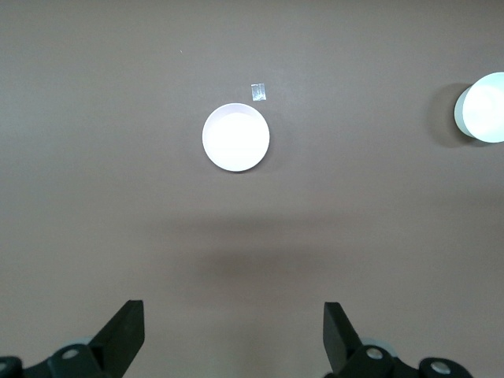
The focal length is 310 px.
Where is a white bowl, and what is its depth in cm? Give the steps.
Location: (485, 108)
Edges: (478, 79), (478, 140)
Apparent size = 140 - 79 = 61 px
Actual size ≈ 10.4 cm
Depth = focal length × actual size / apparent size = 310 × 10.4 / 61 = 52.9 cm
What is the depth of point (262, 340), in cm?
64.4
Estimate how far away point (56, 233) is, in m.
0.62
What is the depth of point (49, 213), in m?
0.61
